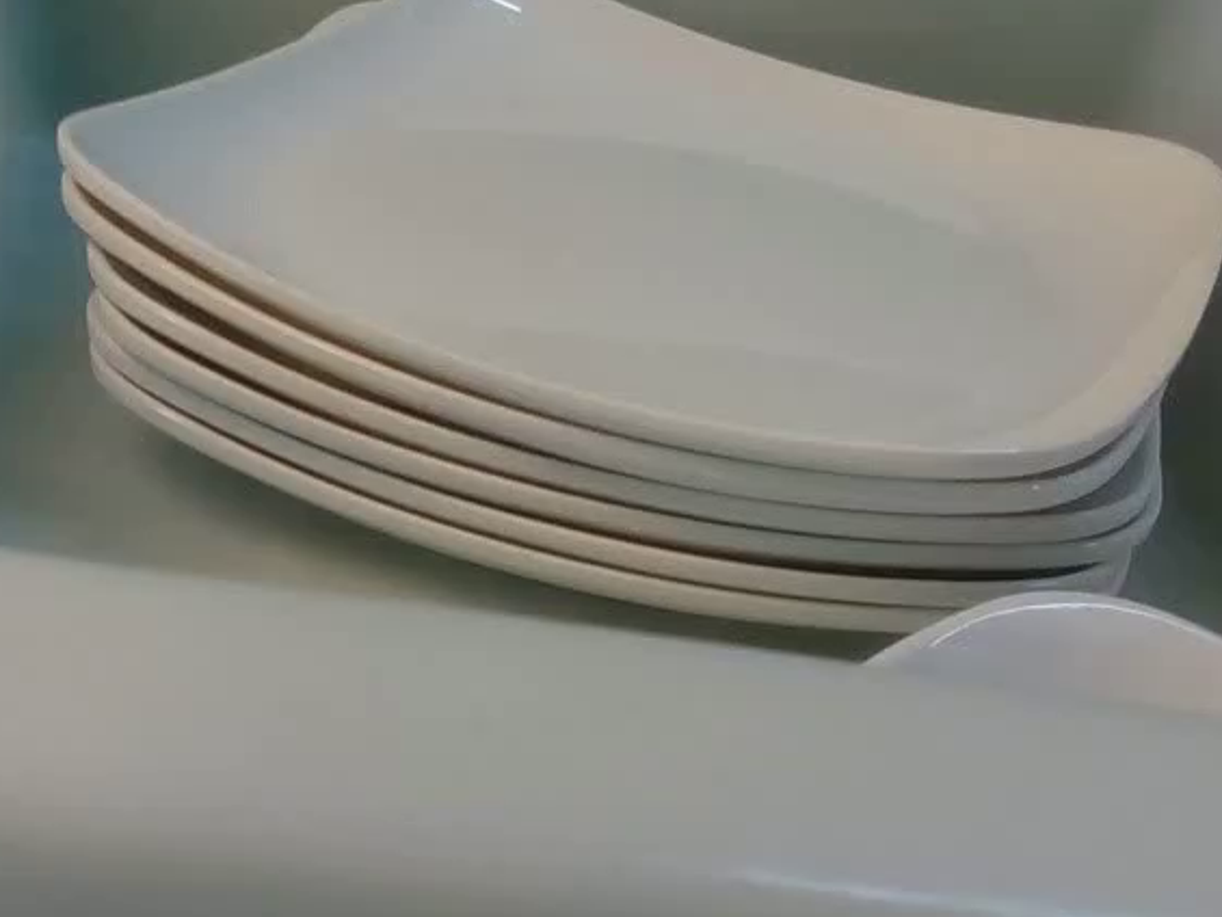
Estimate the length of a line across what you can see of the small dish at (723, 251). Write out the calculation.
True size ≈ 23.3 cm
Edge pixels: (162, 92), (1173, 363)
Apparent size = √((1173 − 162)² + (363 − 92)²) = 1047 px
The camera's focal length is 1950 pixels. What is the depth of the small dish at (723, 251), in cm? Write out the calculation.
Depth = focal length × true size ÷ apparent size = 1950 × 23.3 ÷ 1047 = 43.4 cm
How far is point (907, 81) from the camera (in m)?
0.596
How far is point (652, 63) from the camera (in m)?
0.530
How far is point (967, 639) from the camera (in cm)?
35.1
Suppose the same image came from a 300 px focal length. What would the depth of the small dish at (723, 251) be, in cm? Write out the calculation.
Depth = focal length × true size ÷ apparent size = 300 × 23.3 ÷ 1047 = 6.7 cm
